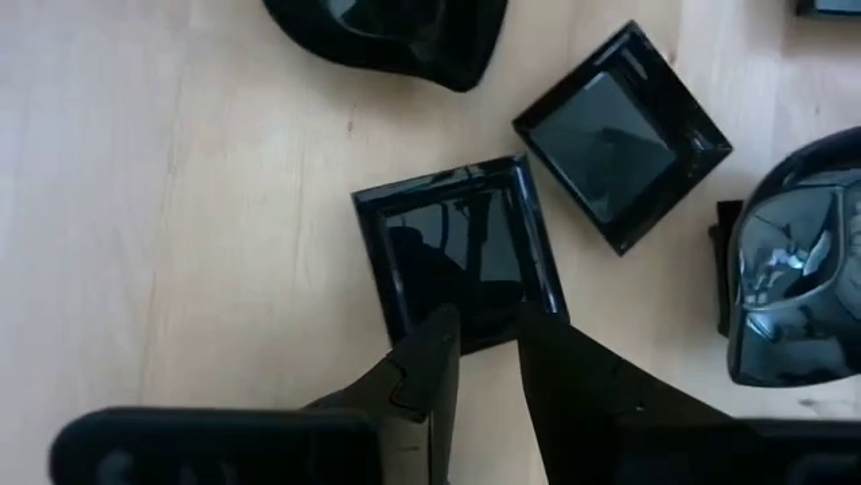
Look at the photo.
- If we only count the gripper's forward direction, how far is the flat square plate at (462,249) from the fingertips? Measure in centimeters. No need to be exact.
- approximately 5 cm
